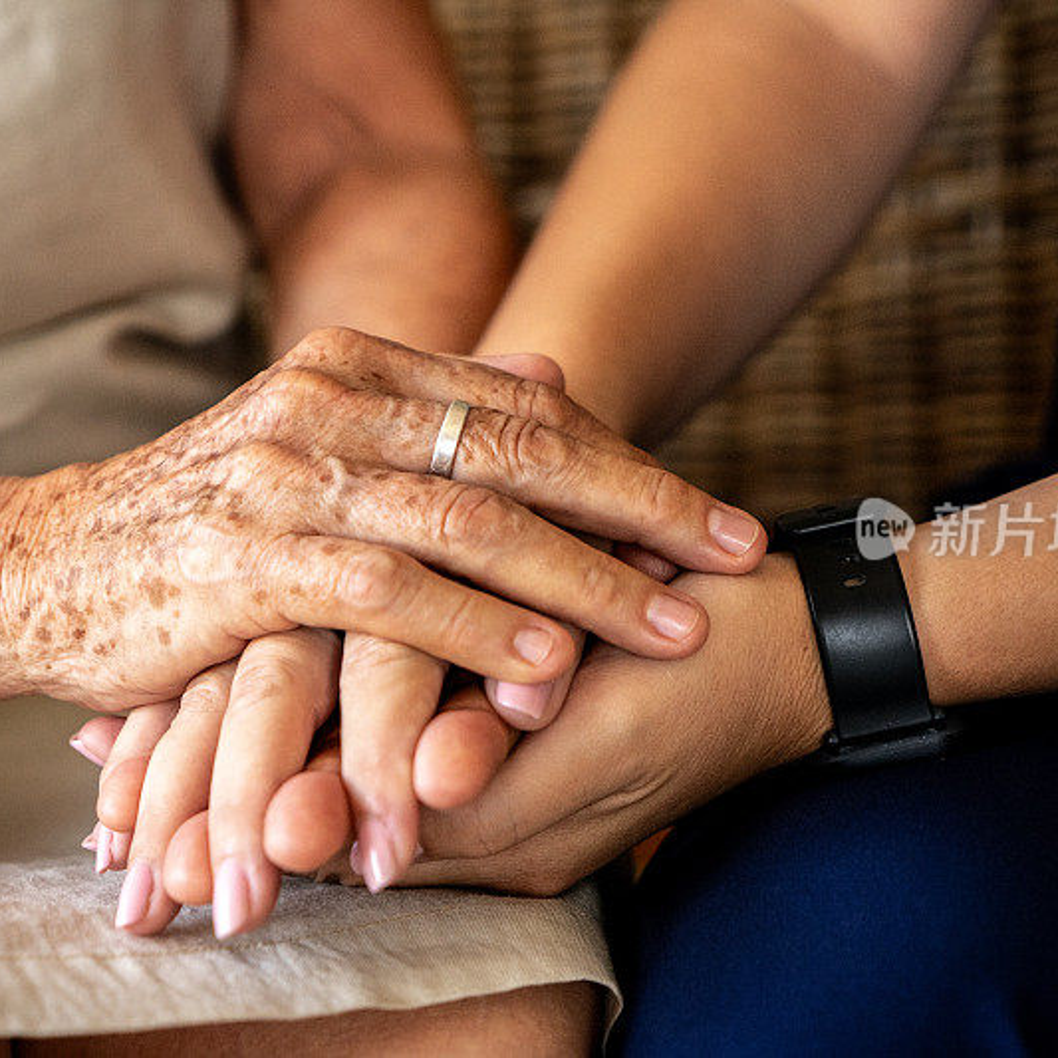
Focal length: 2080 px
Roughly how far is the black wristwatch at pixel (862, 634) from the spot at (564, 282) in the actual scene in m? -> 0.156
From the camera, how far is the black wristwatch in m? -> 0.468
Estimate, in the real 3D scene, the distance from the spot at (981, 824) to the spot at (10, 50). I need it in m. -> 0.326
